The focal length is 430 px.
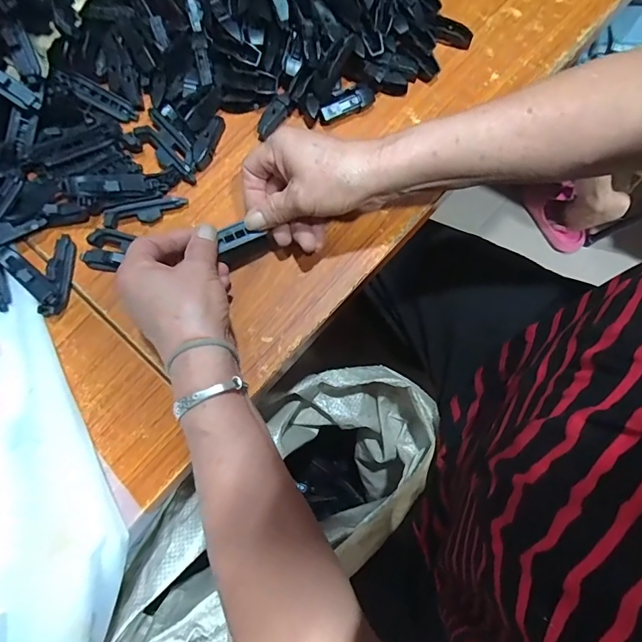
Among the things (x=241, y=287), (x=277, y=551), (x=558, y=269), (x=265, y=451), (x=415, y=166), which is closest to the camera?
(x=277, y=551)

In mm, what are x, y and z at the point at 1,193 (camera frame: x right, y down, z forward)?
(-278, -111, 402)

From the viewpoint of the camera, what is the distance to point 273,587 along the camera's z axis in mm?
234

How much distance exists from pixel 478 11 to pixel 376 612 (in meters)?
0.606

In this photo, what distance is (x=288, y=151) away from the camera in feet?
1.070

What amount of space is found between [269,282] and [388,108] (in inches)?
8.18

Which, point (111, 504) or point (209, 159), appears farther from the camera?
point (209, 159)

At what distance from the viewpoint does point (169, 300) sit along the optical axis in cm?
29.5

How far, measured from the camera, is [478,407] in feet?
1.337

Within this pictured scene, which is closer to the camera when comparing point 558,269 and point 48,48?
point 48,48

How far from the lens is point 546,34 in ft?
1.396

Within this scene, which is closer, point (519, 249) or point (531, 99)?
point (531, 99)

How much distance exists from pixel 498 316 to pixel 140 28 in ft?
1.494

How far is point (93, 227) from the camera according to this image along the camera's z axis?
42.1 cm

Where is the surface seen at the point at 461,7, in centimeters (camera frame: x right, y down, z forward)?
(14.4, -31.8, 44.5)

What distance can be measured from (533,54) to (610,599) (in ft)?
1.523

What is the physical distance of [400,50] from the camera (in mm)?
422

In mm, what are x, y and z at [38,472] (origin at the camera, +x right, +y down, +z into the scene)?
(-240, 131, 376)

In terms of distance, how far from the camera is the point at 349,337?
2.493 ft

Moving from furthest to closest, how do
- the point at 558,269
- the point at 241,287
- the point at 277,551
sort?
the point at 558,269, the point at 241,287, the point at 277,551

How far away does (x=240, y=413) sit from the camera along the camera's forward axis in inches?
11.00

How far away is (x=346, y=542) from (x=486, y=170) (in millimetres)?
364

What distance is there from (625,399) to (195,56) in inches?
18.12
